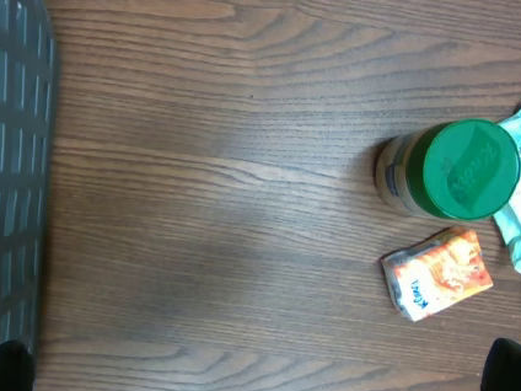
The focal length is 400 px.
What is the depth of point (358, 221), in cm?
33.9
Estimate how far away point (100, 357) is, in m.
0.337
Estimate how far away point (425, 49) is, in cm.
33.0
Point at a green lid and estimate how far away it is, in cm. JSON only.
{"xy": [462, 161], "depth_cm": 23.9}
